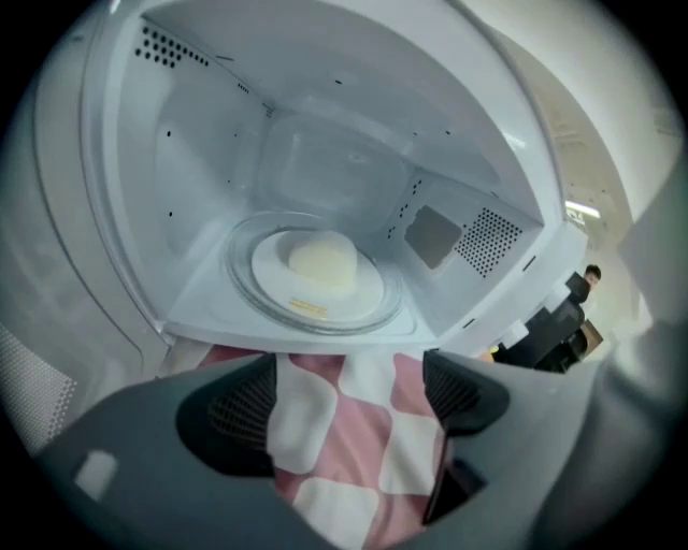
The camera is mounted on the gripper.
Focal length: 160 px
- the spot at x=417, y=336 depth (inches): 7.3
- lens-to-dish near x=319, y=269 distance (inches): 6.6
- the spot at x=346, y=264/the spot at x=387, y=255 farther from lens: spot at x=387, y=255
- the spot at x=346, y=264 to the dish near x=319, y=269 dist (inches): 1.2
